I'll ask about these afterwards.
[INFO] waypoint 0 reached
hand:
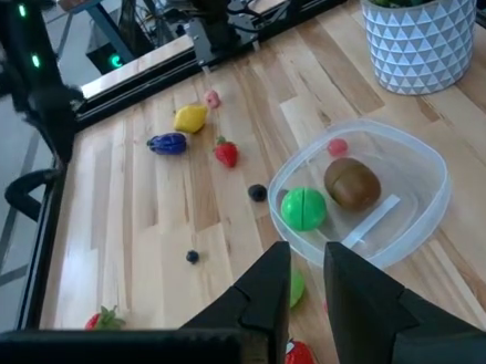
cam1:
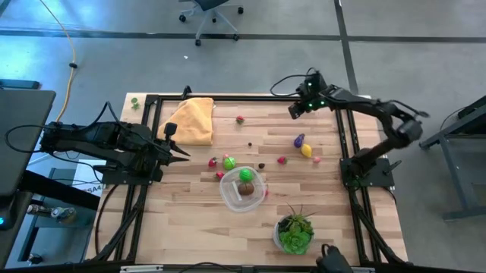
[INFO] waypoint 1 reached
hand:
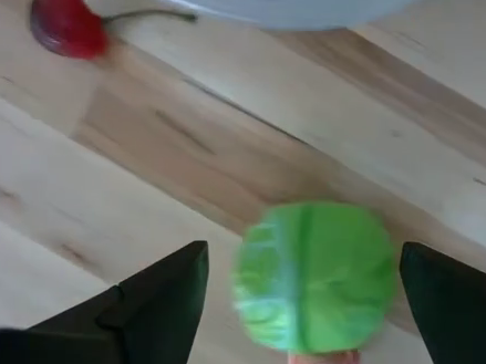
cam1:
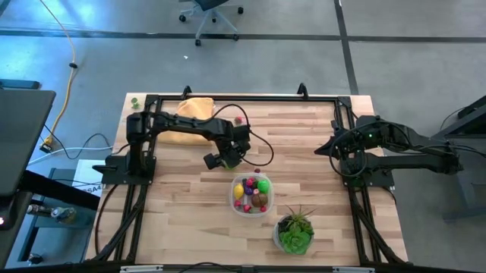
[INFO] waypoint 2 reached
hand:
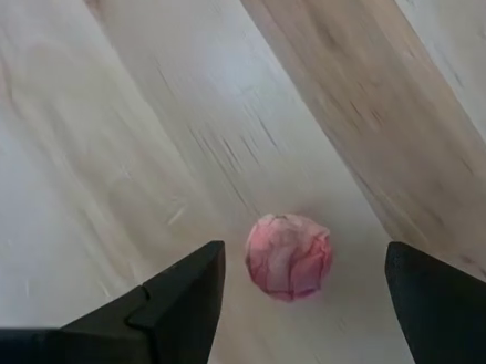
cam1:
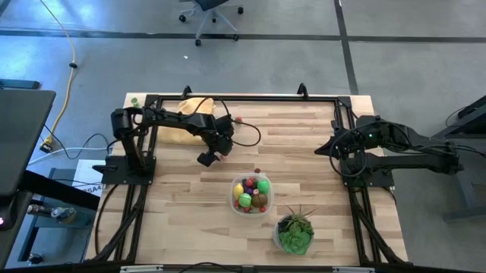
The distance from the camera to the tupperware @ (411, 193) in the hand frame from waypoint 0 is 399 millimetres.
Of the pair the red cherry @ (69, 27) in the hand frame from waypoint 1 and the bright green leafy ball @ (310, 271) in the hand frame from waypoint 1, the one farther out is the red cherry.
